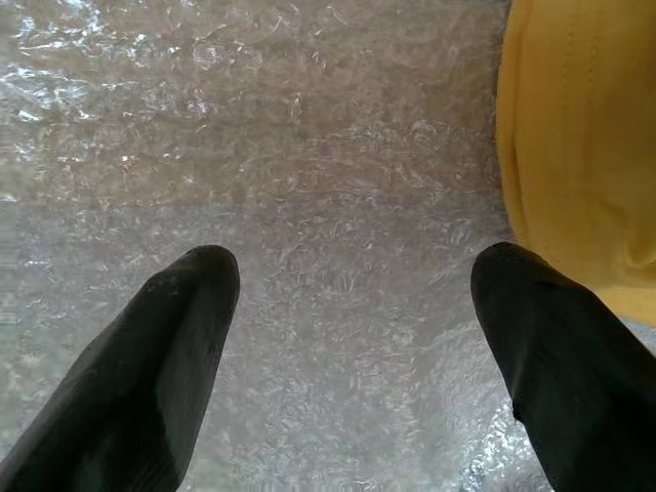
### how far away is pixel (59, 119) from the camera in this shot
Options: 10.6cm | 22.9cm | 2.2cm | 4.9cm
10.6cm

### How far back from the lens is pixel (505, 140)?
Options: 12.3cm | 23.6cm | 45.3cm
12.3cm

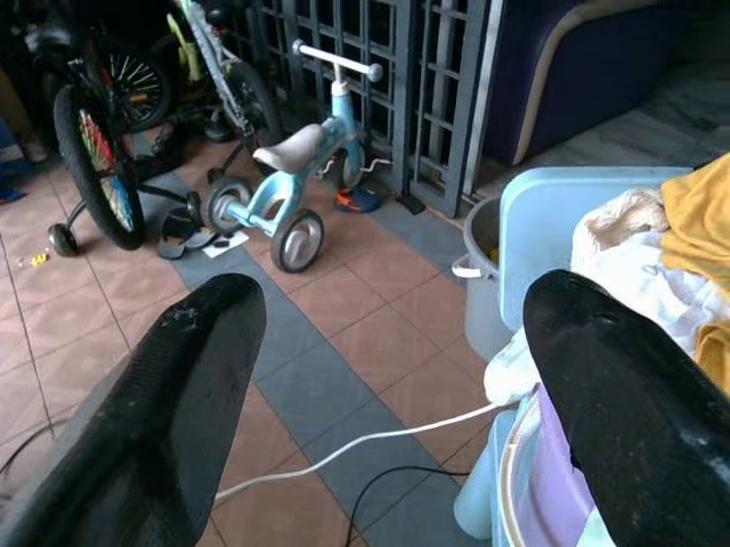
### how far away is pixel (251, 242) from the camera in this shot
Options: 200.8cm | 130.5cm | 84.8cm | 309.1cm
130.5cm

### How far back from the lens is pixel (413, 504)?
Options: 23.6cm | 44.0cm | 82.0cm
82.0cm

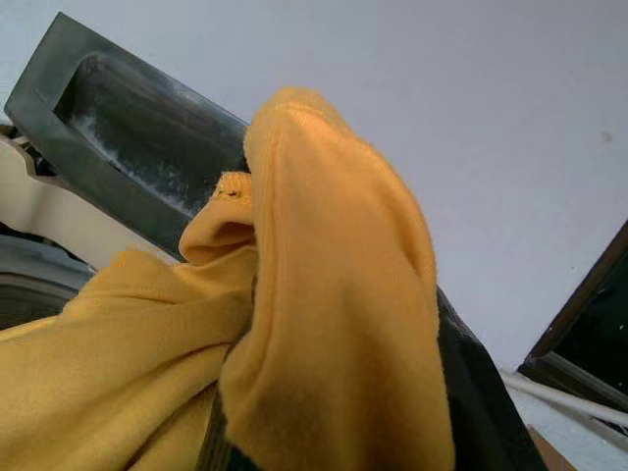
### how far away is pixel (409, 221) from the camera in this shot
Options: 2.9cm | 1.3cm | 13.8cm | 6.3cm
6.3cm

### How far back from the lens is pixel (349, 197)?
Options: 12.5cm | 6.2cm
6.2cm

